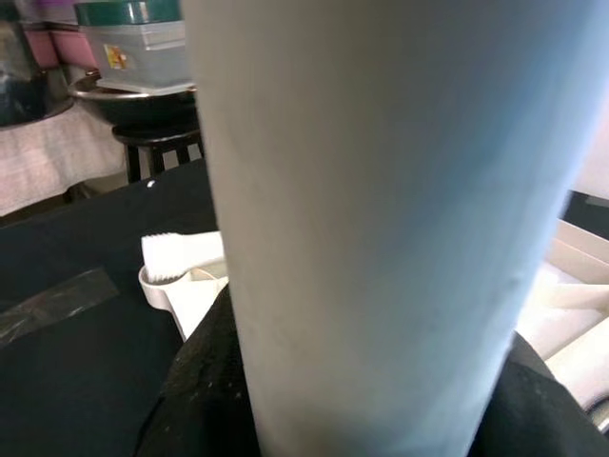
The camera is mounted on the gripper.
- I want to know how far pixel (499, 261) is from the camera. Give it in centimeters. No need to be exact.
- 5 centimeters
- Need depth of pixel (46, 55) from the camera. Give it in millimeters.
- 930 millimeters
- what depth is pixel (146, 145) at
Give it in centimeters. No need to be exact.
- 86 centimeters
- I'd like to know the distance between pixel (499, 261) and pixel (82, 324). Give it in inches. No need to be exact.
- 17 inches
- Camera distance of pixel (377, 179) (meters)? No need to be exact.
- 0.05 meters
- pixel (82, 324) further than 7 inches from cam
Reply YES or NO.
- YES
